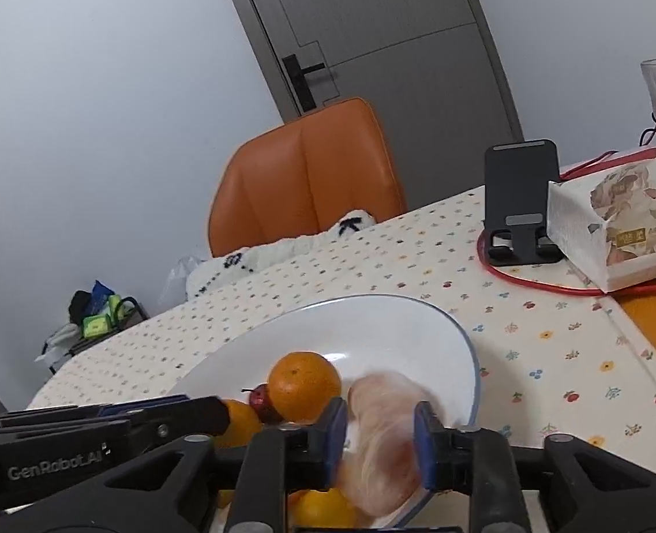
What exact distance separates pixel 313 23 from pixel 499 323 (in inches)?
62.56

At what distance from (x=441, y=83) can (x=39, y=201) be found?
1929 millimetres

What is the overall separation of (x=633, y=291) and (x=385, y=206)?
48.5 cm

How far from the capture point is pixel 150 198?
178.7 centimetres

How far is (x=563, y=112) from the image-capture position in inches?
44.97

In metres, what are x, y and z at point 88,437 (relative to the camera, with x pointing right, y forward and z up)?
(-0.080, 0.117, -0.053)

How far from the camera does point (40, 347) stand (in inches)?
83.34

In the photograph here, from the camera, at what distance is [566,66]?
1.000 m

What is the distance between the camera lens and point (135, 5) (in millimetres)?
1464

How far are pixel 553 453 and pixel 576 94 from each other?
1263mm

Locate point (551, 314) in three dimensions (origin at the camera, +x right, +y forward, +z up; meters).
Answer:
(0.136, 0.237, -0.028)

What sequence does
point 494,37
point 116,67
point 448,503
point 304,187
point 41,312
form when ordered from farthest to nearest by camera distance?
point 41,312 → point 116,67 → point 494,37 → point 304,187 → point 448,503

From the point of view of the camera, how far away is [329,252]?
1.676ft

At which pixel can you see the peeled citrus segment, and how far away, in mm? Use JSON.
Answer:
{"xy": [383, 445], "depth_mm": 132}

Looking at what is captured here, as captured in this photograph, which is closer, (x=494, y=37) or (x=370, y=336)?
(x=370, y=336)

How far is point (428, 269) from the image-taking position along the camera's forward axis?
366 millimetres

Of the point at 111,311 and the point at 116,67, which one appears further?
the point at 111,311

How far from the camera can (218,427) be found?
0.185 metres
